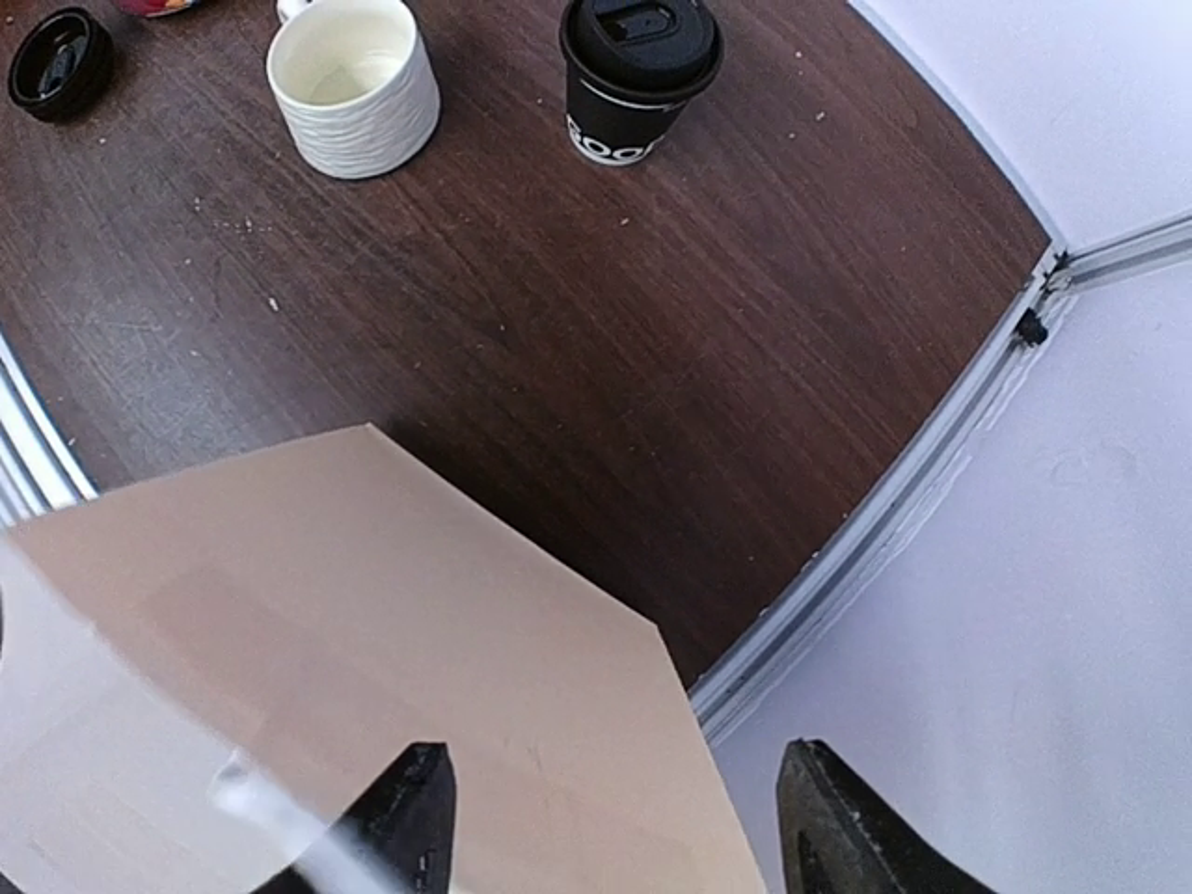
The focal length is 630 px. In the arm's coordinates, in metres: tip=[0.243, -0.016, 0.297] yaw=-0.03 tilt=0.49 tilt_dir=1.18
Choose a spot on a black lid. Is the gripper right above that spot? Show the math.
Black lid: pixel (643, 45)
Going straight down, the gripper lands at: (535, 580)
Gap right in the image ≈ 0.052 m
Gap up in the image ≈ 0.262 m
Image right, in the arm's axes = (cos(yaw), sin(yaw)) = (cos(-0.03), sin(-0.03)) = (1.000, -0.030)
Image up, in the arm's axes = (-sin(yaw), cos(yaw)) = (0.030, 1.000)
Move = gap right × image right + gap up × image up = 0.052 × (1.000, -0.030) + 0.262 × (0.030, 1.000) = (0.060, 0.260) m
New position = tip + move = (0.243, -0.016) + (0.060, 0.260) = (0.303, 0.244) m
Length of the move = √(0.060² + 0.260²) = 0.267 m
Lined up (within 0.02 m)? 0.267 ≥ 0.02, so no
